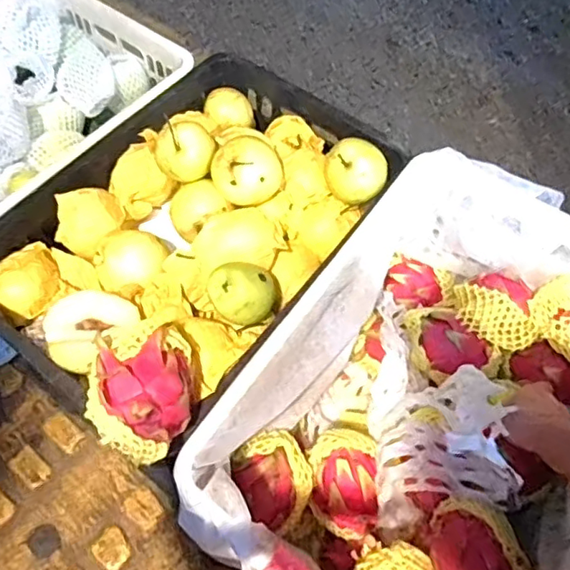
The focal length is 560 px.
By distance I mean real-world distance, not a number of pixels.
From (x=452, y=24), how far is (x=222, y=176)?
3.791 feet

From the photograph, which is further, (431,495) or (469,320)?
(469,320)

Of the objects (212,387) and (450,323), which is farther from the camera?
(450,323)

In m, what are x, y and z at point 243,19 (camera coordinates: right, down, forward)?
(-0.114, -0.729, 1.500)

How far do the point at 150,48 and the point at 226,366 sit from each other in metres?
0.551

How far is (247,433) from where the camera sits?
57.8cm

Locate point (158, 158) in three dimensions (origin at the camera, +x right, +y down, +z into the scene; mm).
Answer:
(-162, -161, 707)

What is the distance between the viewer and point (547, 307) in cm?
69.5

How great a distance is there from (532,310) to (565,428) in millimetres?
212

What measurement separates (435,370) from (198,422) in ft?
1.083

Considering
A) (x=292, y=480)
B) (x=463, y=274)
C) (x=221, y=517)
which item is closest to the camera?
(x=221, y=517)

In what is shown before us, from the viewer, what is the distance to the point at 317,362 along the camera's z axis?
65.2cm

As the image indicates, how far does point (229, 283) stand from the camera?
0.597 m

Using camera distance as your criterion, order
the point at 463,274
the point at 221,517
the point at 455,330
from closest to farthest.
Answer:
the point at 221,517 < the point at 455,330 < the point at 463,274

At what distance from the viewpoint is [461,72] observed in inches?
55.77

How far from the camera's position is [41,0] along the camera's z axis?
876mm

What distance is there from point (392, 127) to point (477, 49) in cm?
38.7

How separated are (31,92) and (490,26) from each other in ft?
4.014

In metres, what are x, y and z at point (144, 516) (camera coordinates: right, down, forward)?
(-0.189, 0.310, 0.782)

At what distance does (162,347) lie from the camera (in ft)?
1.702

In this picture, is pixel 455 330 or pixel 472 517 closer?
pixel 472 517

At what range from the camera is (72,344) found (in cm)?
57.2

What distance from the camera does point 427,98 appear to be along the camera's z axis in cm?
135.1
